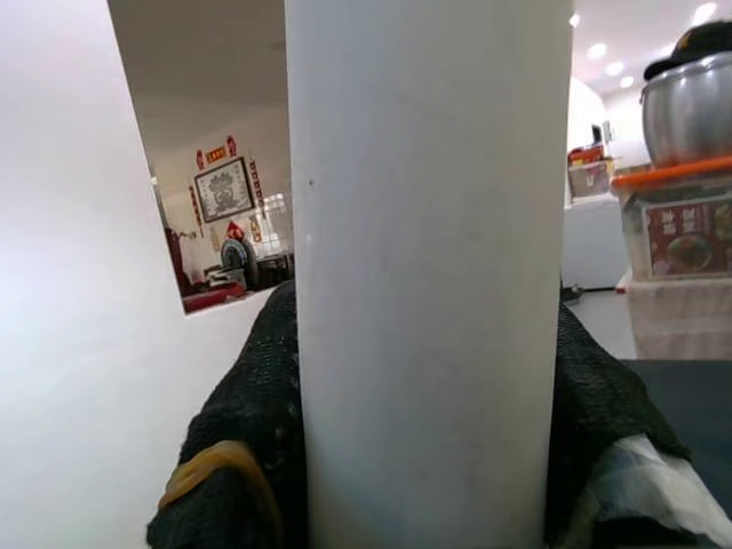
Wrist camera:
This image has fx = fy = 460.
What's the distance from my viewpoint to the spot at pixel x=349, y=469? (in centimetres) roughly 5.6 cm
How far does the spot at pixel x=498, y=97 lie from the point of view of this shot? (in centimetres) roughly 5.5 cm
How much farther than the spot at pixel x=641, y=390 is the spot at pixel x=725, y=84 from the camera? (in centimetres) roughly 82.2 cm
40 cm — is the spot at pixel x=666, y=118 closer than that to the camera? no
